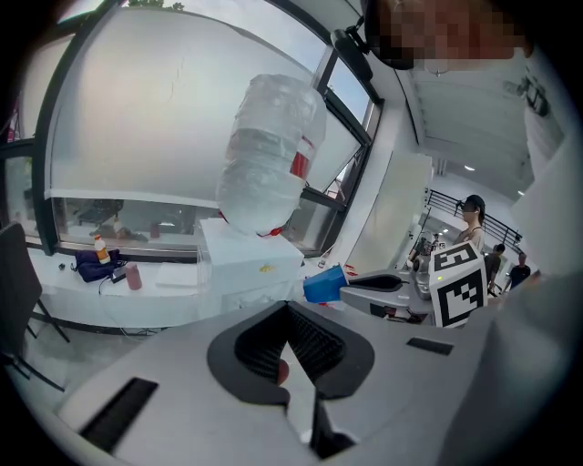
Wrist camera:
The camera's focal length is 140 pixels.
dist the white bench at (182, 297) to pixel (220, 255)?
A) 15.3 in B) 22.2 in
B

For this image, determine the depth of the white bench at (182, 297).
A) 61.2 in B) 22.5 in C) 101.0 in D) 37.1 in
B

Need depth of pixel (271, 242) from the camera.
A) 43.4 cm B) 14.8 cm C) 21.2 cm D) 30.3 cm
A

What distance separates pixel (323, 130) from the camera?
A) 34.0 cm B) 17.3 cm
A

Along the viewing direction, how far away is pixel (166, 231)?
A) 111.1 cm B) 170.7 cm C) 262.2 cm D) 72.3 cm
D

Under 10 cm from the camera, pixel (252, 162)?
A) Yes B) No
B

